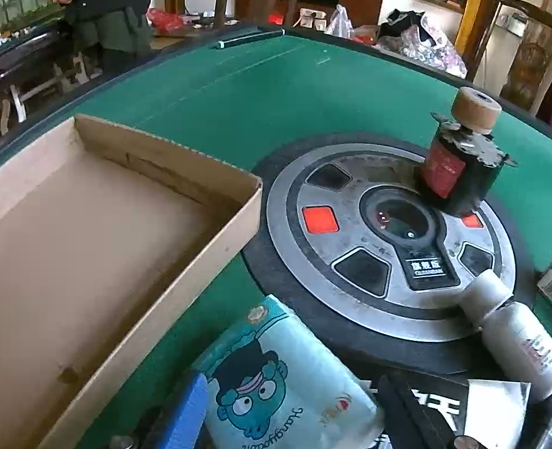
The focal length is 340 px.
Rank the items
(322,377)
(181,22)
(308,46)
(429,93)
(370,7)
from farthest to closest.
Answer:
1. (181,22)
2. (370,7)
3. (308,46)
4. (429,93)
5. (322,377)

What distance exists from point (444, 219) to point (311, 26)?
2.249m

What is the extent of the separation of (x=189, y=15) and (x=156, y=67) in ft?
7.995

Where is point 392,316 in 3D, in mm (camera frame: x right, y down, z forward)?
(65, 49, 176)

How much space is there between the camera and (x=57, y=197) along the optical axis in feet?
0.758

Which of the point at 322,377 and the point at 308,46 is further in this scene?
the point at 308,46

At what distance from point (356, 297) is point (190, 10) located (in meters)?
3.023

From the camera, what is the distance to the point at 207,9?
7.698 feet

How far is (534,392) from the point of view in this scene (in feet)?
0.393

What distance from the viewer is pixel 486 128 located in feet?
0.642

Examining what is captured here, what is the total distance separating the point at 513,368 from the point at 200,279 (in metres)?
0.173

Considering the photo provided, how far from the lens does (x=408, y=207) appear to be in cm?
24.0

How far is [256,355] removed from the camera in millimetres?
114

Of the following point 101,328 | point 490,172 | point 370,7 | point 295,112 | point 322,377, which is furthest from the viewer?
point 370,7

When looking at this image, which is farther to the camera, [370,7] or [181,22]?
[181,22]

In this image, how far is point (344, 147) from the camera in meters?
0.292

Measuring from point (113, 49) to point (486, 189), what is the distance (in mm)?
1495

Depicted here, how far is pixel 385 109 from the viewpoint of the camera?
1.189ft

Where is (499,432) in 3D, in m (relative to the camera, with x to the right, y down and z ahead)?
(0.092, 0.080, 0.096)

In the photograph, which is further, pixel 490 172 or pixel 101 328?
pixel 490 172

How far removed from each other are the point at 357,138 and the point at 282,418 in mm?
267

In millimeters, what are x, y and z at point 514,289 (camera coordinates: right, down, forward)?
(168, 39, 194)

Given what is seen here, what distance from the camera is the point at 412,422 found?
0.235 ft
